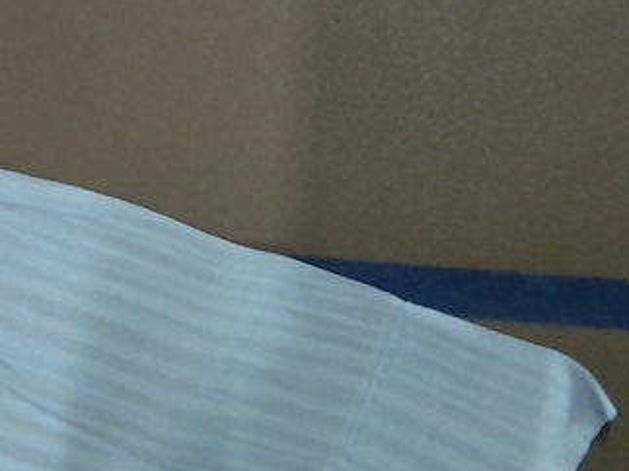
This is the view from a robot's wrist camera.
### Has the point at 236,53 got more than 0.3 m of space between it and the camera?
Nope

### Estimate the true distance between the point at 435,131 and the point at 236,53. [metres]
0.045

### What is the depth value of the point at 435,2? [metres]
0.188

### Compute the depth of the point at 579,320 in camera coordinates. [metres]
0.176

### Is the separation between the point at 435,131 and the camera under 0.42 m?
Yep

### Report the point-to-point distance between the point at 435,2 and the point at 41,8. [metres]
0.084

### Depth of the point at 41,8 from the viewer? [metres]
0.199

